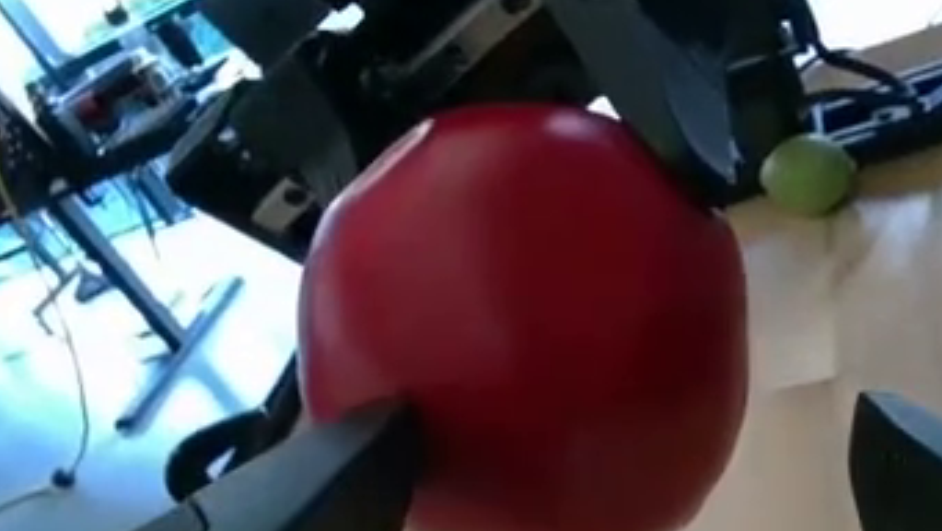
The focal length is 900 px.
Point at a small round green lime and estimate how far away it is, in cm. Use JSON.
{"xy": [805, 175], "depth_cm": 55.5}
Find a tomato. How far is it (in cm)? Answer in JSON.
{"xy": [523, 300], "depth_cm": 10.8}
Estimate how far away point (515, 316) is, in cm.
10.8
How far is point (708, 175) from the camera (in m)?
0.128
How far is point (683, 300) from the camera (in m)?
0.115
